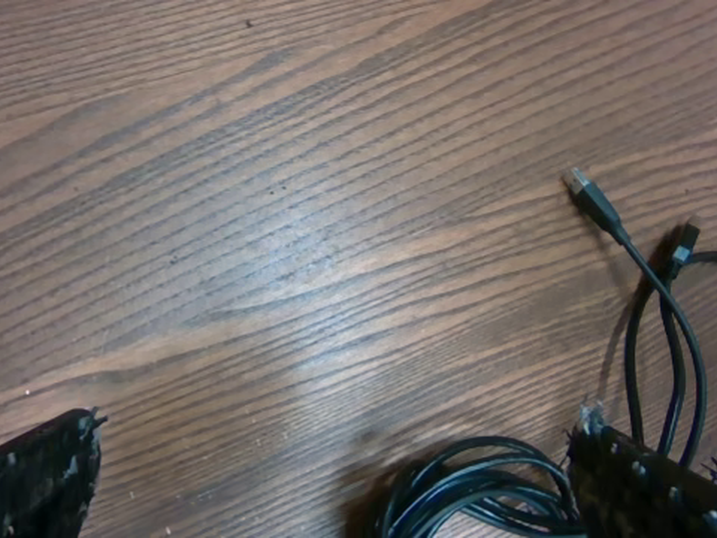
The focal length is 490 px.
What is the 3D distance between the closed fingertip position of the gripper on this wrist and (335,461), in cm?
14.9

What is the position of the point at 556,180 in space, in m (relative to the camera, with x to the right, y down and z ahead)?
(0.113, -0.051, 0.281)

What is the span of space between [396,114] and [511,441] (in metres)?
0.181

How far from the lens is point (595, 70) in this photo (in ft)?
0.981

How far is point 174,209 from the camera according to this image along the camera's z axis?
0.235m

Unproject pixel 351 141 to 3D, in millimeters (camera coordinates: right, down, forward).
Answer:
(-4, -68, 260)

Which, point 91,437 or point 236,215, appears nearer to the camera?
point 91,437

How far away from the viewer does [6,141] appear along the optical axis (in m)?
0.224

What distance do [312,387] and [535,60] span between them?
0.751 ft

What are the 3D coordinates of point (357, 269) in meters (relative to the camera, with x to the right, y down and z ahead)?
(-0.001, 0.000, 0.249)

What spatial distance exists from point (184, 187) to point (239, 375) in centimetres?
9.6

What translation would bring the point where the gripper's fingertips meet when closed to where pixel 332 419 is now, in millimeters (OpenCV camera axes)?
(-9, 39, 140)

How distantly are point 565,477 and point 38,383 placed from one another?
0.251 meters

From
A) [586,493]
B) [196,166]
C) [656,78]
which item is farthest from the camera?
[656,78]

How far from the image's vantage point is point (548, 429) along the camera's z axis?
0.842 feet

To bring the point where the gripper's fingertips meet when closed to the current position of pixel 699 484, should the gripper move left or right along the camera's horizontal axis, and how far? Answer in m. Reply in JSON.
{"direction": "right", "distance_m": 0.051}

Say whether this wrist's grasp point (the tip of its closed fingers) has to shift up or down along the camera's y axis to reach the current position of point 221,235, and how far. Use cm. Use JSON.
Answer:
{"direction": "up", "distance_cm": 5.0}

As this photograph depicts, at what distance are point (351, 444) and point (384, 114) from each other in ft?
0.568

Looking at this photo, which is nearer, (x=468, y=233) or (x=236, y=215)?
(x=236, y=215)

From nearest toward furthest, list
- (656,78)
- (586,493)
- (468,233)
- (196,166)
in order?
(586,493) < (196,166) < (468,233) < (656,78)

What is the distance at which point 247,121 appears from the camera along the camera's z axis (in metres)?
0.250

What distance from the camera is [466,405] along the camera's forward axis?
25.0cm

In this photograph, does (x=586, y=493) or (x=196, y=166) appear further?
(x=196, y=166)

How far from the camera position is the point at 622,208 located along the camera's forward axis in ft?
0.942

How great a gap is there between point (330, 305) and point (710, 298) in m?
0.225

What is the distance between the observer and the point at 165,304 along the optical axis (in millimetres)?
227

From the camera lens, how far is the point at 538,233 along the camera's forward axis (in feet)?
0.896
